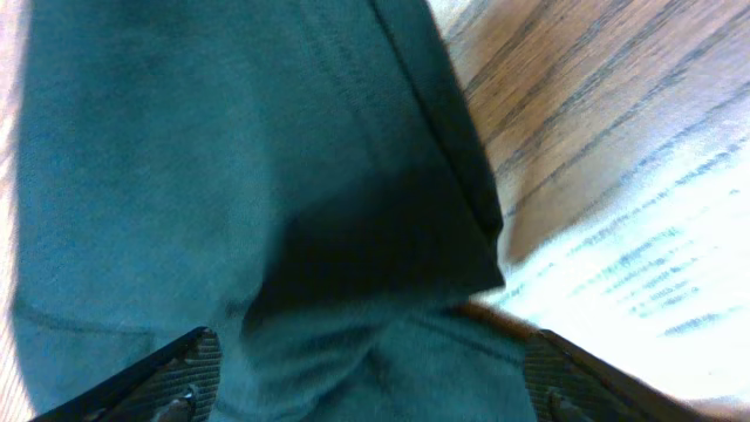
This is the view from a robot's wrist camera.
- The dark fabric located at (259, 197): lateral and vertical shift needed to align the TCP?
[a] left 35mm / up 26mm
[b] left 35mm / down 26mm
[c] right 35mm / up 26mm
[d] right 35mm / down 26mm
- a
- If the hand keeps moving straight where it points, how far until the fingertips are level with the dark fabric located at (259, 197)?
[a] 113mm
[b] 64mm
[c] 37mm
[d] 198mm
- c
